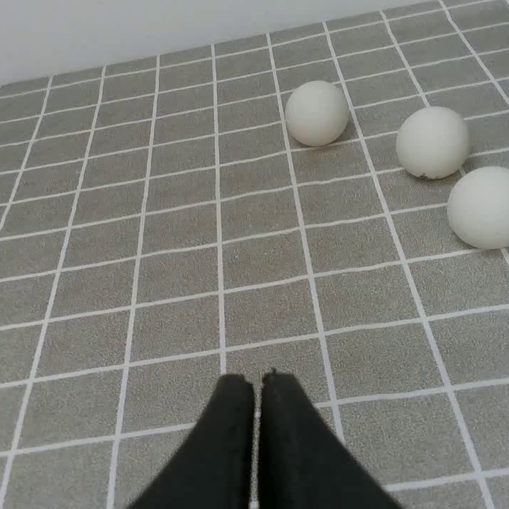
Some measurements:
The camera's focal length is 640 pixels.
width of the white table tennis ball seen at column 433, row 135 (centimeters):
3.9
